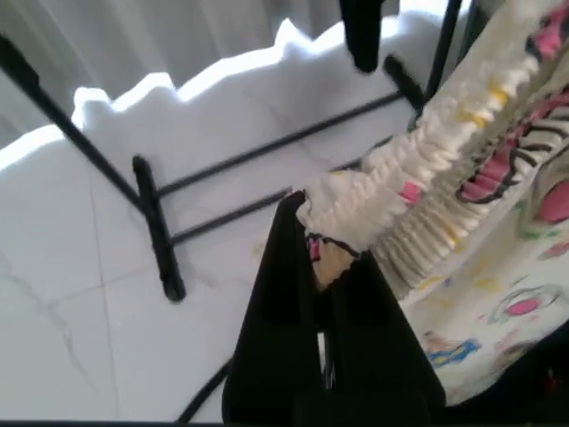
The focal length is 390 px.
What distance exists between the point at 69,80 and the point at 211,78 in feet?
1.218

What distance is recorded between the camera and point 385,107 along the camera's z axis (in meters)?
0.971

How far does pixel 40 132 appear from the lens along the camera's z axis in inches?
39.01

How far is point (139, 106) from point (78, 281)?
0.483 metres

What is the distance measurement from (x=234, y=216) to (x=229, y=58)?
1.570ft

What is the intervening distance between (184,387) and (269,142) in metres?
0.572

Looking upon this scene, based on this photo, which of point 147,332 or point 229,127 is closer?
point 147,332

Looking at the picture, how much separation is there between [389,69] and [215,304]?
0.733 m

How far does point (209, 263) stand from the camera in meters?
0.824

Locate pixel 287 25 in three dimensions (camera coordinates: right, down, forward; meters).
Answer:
(0.006, -0.514, 1.052)

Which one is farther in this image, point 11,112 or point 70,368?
point 11,112

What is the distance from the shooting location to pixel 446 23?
714 mm

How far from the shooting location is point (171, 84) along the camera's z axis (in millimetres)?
1037

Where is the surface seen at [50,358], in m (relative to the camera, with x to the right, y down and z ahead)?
(-0.470, 0.292, 0.751)

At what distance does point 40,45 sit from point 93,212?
0.422 metres

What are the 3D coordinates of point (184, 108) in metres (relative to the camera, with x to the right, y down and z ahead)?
(-0.266, -0.276, 1.009)

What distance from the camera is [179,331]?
0.761 meters

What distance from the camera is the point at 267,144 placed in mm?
955

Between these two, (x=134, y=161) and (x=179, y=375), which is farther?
(x=134, y=161)

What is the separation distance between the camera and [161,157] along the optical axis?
0.958 m

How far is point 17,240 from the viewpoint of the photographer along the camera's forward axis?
2.860 feet
